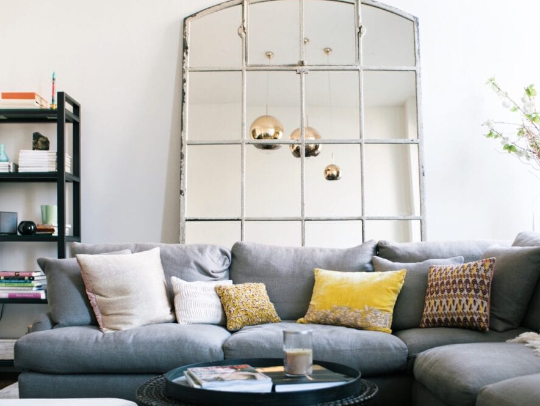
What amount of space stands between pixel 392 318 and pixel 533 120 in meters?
1.82

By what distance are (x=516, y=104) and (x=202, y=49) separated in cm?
221

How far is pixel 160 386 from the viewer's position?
2.01 m

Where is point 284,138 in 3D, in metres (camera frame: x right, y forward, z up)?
(0.10, 4.23, 0.44)

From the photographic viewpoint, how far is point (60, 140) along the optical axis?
404 centimetres

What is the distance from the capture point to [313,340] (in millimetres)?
2740

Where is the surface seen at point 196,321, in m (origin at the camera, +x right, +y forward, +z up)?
(-0.37, 3.14, -0.61)

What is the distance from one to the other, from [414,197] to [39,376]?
2.59 meters

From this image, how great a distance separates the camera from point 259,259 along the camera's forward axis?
343 cm

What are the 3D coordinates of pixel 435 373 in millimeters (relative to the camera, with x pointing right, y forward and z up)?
(624, 2294, -639)

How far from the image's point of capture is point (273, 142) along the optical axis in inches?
167

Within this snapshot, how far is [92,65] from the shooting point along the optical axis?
173 inches

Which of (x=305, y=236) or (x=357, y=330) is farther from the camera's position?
(x=305, y=236)

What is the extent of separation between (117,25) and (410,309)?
2867 mm

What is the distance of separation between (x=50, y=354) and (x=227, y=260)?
1.09 metres

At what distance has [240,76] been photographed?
4.28m

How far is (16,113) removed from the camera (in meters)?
4.13

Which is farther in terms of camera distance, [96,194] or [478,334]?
[96,194]

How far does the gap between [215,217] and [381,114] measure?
135 cm

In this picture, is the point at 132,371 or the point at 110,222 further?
the point at 110,222

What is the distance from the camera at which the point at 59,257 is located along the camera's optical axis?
3977mm
